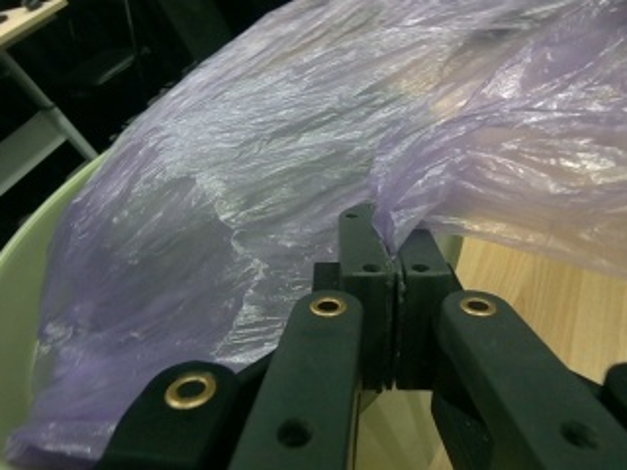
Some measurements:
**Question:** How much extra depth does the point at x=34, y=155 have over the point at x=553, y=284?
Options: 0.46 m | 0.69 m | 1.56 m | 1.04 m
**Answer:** 1.56 m

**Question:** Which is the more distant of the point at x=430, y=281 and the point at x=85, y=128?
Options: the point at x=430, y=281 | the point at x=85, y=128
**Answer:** the point at x=85, y=128

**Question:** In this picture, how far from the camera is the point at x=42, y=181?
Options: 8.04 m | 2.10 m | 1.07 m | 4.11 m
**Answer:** 2.10 m

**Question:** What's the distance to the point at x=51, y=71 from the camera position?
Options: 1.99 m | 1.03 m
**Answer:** 1.99 m

